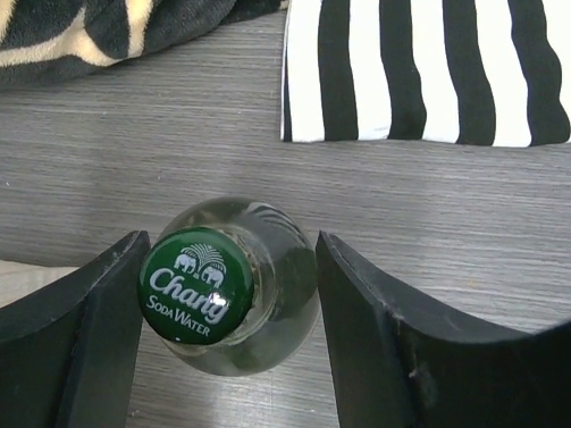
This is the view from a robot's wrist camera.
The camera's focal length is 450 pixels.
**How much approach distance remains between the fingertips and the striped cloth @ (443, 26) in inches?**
6.4in

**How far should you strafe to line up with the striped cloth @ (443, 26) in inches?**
Right 4.9in

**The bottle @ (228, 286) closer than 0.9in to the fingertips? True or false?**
False

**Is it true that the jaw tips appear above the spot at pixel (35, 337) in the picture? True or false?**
True

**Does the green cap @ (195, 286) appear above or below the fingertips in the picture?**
Below

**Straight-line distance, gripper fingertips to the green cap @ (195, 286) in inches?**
1.6in

